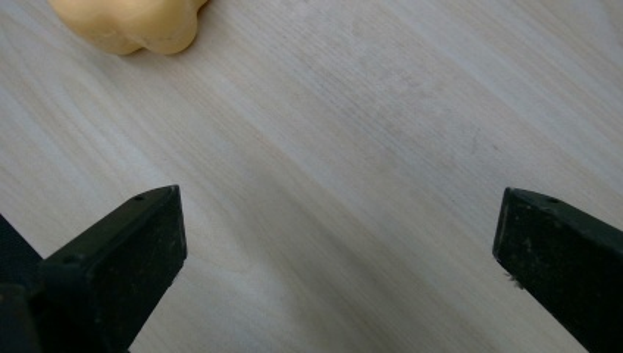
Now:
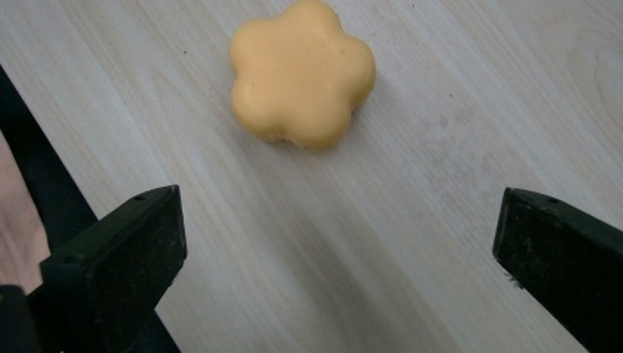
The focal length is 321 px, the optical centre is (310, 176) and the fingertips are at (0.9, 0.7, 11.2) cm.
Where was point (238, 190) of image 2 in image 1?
[106, 114]
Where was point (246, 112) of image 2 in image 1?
[63, 9]
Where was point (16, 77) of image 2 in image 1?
out of view
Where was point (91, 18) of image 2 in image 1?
out of view
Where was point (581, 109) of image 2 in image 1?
out of view
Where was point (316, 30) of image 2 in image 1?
out of view
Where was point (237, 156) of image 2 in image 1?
[98, 79]
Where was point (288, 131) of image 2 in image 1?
[117, 22]
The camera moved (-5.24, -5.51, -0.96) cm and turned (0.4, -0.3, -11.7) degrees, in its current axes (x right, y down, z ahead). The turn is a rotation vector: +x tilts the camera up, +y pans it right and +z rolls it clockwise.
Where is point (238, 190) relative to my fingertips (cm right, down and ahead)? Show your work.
Same point in image 1: (106, 114)
Lens distortion: small
With the camera's turn undone = (106, 114) rotated by (-0.4, 0.3, 11.7) degrees = (125, 77)
Parallax in x = 125 − 238 = -113 px
Pixels from centre = 125 − 310 = -185 px
Depth = (focal length × move right − pixels from centre × move ahead) / parallax = (321 × (-5.24) − (-185) × (-0.96)) / (-113) = (-1682.04 − 177.6) / (-113) = -1859.64 / (-113) = 16.5 cm
Right of the camera = (x − centre x) × depth / focal length = (238 − 310) × 16.5 / 321 = -3.7 cm
Down from the camera = (y − centre y) × depth / focal length = (190 − 176) × 16.5 / 321 = 0.7 cm
Offset = (right, down, depth) − fingertips = (-3.7, 0.7, 16.5) − (0.9, 0.7, 11.2) = (-4.6, 0.0, 5.3) cm
If I closed now, would that point be between the fingertips? no
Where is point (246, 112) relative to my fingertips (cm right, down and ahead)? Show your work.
Same point in image 1: (63, 9)
Lens distortion: small
With the camera's turn undone = (63, 9) rotated by (-0.4, 0.3, 11.7) degrees = (105, -34)
Parallax in y = -34 − 112 = -146 px
Pixels from centre = -34 − 176 = -210 px
Depth = (focal length × move down − pixels from centre × move ahead) / parallax = (321 × (-5.51) − (-210) × (-0.96)) / (-146) = (-1768.71 − 201.6) / (-146) = -1970.31 / (-146) = 13.5 cm
Right of the camera = (x − centre x) × depth / focal length = (246 − 310) × 13.5 / 321 = -2.7 cm
Down from the camera = (y − centre y) × depth / focal length = (112 − 176) × 13.5 / 321 = -2.7 cm
Offset = (right, down, depth) − fingertips = (-2.7, -2.7, 13.5) − (0.9, 0.7, 11.2) = (-3.6, -3.4, 2.3) cm
If I closed now, would that point be between the fingertips? no
